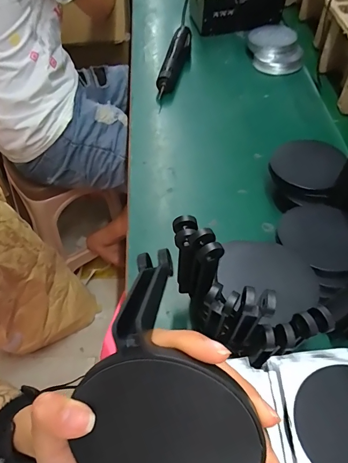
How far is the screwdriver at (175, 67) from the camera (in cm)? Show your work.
Edge pixels: (187, 26), (160, 99)
Real size across the view ≈ 16.0 cm
Size in the image = √((187 - 160)² + (99 - 26)²) = 78 px
Focal length ≈ 340 px
Distance from the camera = focal length · real size / size in the image = 340 · 16.0 / 78 = 69.7 cm
